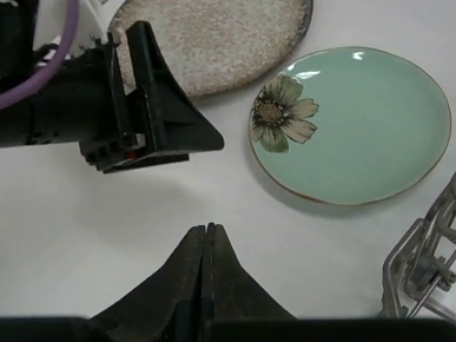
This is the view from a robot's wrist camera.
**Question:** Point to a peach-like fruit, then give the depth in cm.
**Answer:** No peach-like fruit in this image.

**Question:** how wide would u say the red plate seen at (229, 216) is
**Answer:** Not in the image.

